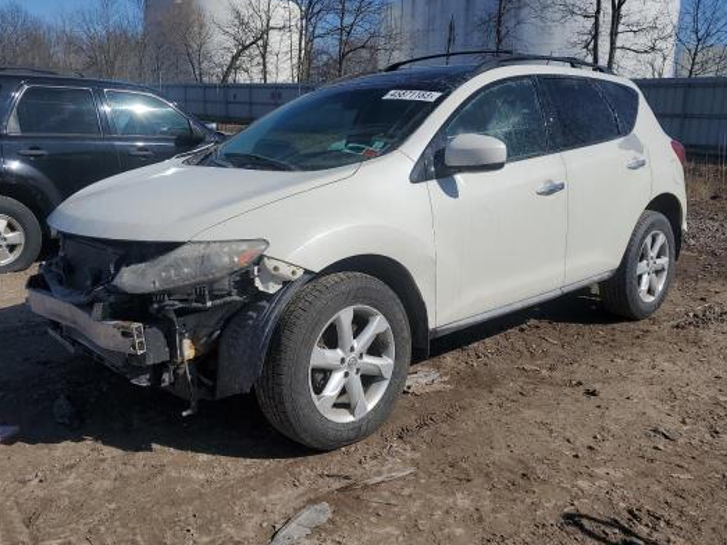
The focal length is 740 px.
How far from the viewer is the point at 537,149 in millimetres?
4326

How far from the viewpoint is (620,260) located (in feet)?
16.6

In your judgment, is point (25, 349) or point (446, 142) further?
point (25, 349)

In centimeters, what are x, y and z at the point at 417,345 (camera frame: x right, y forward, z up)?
(27, 378, -37)

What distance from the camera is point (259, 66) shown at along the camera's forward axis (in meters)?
47.3

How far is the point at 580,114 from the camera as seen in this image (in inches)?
187

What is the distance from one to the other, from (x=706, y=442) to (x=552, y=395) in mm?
828

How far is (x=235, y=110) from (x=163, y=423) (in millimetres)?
36261

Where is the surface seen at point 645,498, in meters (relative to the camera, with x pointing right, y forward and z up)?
(1.15, 3.04, -0.92)

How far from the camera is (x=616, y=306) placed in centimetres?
530

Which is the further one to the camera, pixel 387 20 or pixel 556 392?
pixel 387 20

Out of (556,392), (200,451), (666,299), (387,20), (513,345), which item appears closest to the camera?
(200,451)

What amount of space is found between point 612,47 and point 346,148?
23.3 m

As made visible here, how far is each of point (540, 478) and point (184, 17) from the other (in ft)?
180

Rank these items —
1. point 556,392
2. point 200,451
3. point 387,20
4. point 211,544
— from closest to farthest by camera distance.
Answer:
1. point 211,544
2. point 200,451
3. point 556,392
4. point 387,20

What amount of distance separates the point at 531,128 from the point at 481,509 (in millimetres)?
2315

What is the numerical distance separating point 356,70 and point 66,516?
120 ft

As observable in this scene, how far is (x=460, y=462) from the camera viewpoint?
3.35m

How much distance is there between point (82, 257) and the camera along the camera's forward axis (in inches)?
138

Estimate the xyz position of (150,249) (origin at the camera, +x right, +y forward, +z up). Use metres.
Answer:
(-0.90, 3.13, 0.10)

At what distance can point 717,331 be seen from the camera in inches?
206

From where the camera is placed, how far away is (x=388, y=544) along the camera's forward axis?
2726 millimetres

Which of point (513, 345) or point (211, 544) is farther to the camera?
point (513, 345)
